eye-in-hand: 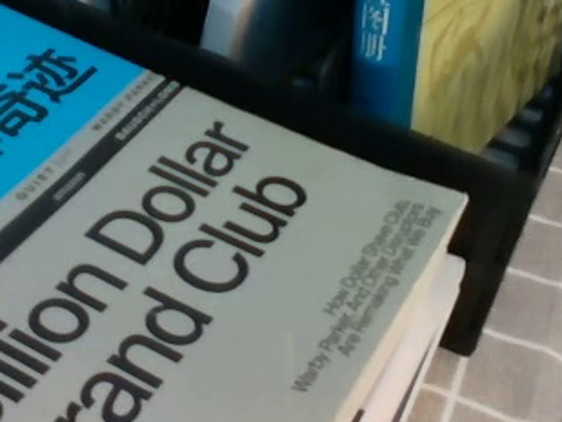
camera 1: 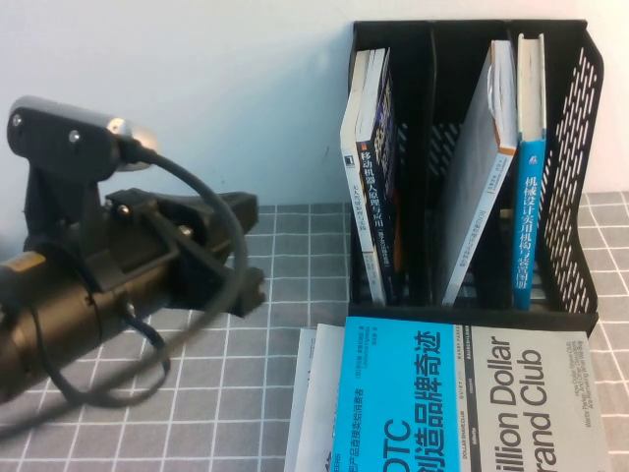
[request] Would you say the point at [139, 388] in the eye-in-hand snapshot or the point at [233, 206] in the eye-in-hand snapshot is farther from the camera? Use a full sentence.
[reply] When the point at [139, 388] in the eye-in-hand snapshot and the point at [233, 206] in the eye-in-hand snapshot are compared by camera distance, the farther is the point at [233, 206] in the eye-in-hand snapshot.
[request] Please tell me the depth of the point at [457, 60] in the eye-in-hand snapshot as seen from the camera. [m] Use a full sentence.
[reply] The depth at the point at [457, 60] in the eye-in-hand snapshot is 0.455 m.
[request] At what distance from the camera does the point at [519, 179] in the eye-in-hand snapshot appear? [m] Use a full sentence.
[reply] Seen from the camera, the point at [519, 179] in the eye-in-hand snapshot lies at a depth of 0.379 m.
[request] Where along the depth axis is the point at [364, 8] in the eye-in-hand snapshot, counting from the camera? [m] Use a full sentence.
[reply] Along the camera's viewing axis, the point at [364, 8] in the eye-in-hand snapshot is 0.398 m out.
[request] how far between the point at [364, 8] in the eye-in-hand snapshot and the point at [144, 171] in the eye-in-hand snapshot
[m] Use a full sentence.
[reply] From the point at [364, 8] in the eye-in-hand snapshot to the point at [144, 171] in the eye-in-hand snapshot it is 0.104 m.
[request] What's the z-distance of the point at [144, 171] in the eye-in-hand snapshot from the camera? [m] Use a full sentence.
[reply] The point at [144, 171] in the eye-in-hand snapshot sits 0.360 m from the camera.
